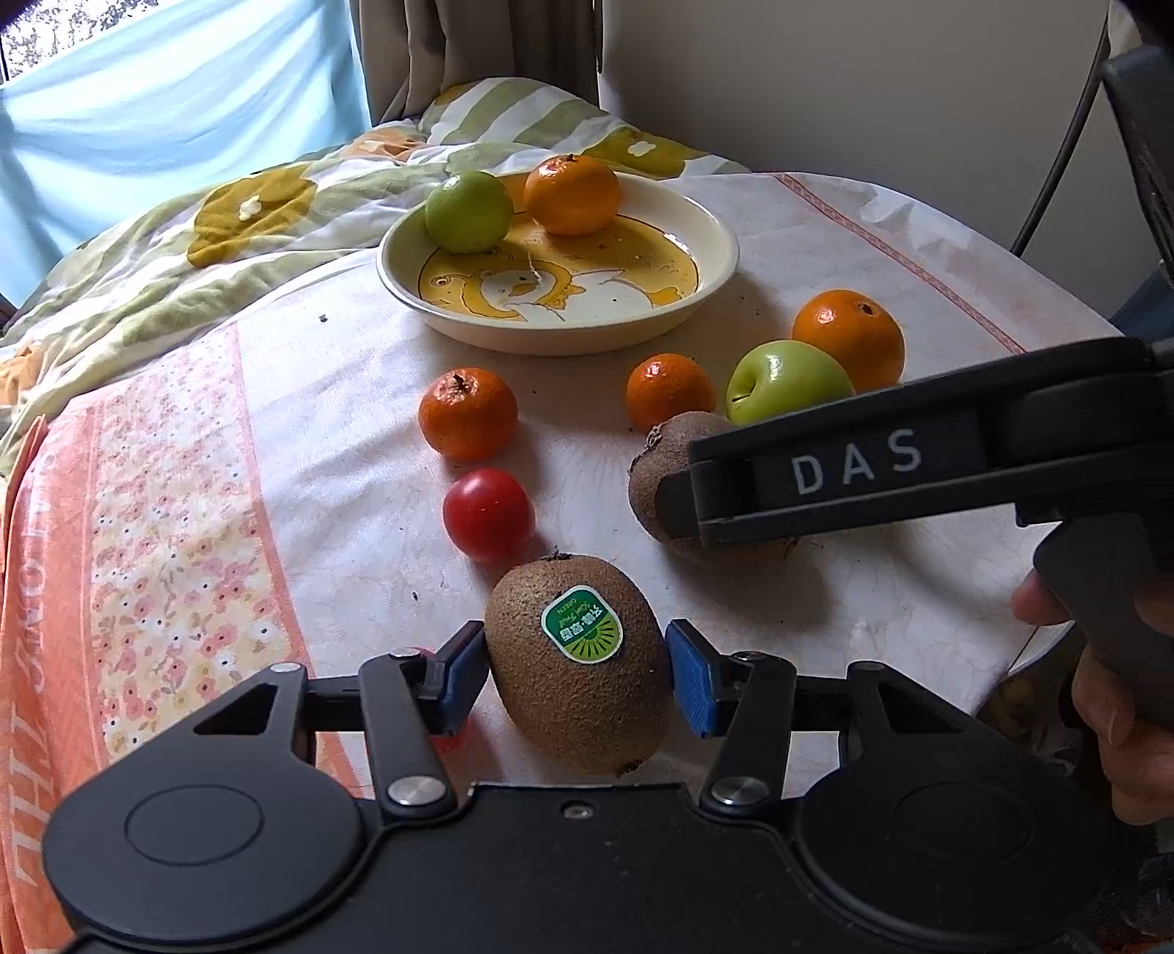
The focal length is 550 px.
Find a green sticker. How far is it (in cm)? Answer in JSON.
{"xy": [583, 625], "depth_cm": 13.1}
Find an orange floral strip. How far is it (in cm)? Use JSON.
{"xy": [147, 514], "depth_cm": 20.8}
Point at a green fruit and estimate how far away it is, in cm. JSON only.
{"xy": [468, 212], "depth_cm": 28.1}
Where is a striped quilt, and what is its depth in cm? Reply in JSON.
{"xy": [221, 221], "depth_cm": 71.0}
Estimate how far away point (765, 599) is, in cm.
18.9
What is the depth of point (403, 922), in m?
0.040
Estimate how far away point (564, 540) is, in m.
0.204
